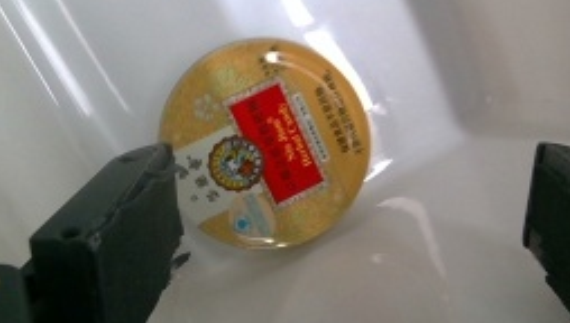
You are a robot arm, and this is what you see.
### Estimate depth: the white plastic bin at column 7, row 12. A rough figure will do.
Somewhere near 0.17 m.

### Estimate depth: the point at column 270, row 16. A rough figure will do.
Somewhere near 0.18 m.

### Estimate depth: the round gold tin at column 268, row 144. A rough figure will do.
Somewhere near 0.17 m.

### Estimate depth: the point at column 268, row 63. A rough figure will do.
Somewhere near 0.17 m.

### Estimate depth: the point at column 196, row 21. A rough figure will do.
Somewhere near 0.18 m.

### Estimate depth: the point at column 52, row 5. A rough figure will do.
Somewhere near 0.17 m.

